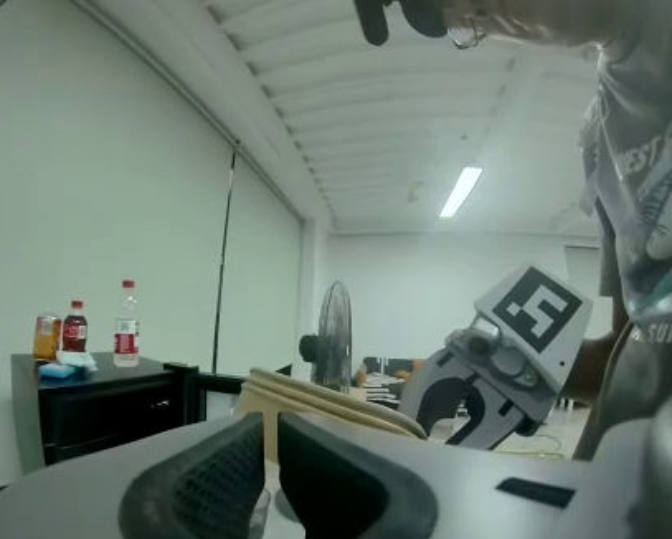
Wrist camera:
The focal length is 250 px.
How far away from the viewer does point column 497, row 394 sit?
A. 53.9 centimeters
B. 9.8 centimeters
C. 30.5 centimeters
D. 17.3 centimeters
D
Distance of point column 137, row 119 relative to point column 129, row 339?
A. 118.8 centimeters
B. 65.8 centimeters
A
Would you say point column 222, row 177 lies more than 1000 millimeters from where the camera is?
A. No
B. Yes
B
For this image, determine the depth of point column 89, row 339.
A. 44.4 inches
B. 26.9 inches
B
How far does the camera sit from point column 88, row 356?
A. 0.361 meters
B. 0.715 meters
A
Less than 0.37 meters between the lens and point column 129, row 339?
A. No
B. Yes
A
